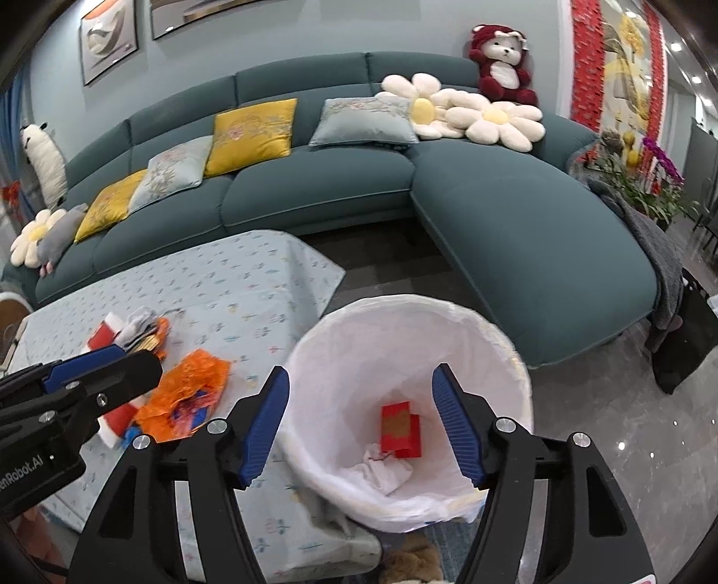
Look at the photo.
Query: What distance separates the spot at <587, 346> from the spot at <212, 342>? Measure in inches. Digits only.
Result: 26.0
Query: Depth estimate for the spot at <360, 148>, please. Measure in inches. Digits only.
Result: 37.7
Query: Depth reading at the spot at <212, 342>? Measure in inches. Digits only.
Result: 13.2
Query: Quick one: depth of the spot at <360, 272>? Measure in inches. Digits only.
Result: 42.8
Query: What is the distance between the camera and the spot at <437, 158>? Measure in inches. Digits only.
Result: 34.4
